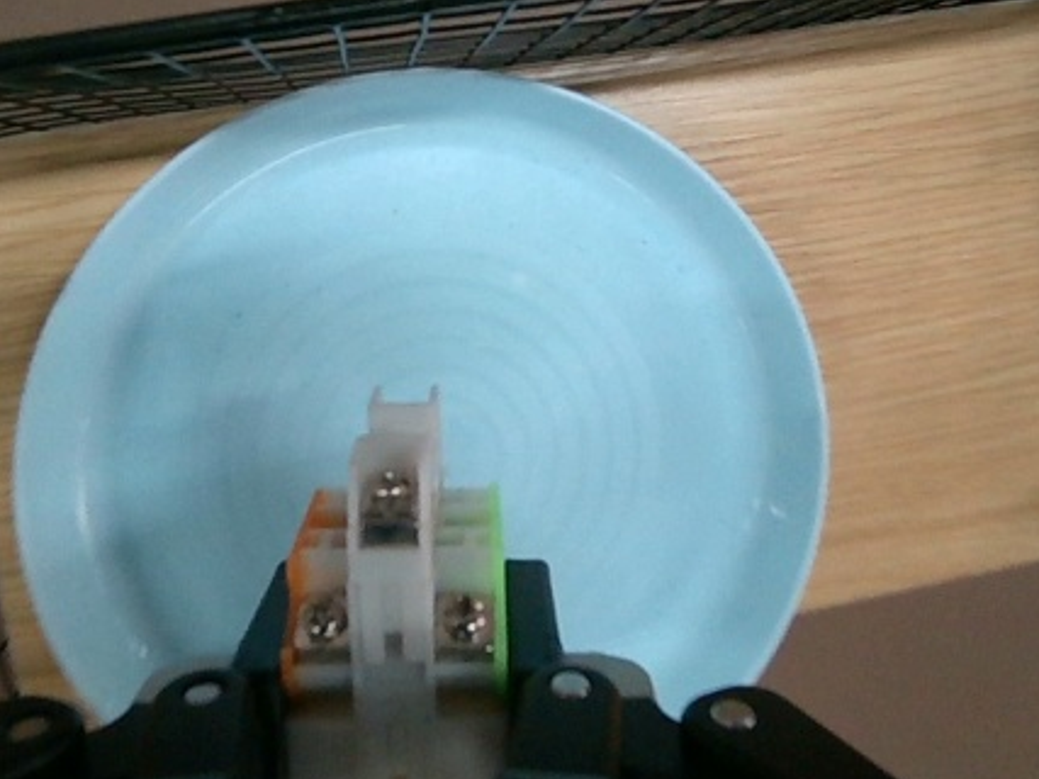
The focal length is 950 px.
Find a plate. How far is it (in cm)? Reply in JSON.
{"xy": [483, 237], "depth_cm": 22.3}
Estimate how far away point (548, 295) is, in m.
0.227
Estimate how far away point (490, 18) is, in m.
0.148
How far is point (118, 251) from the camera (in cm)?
20.1
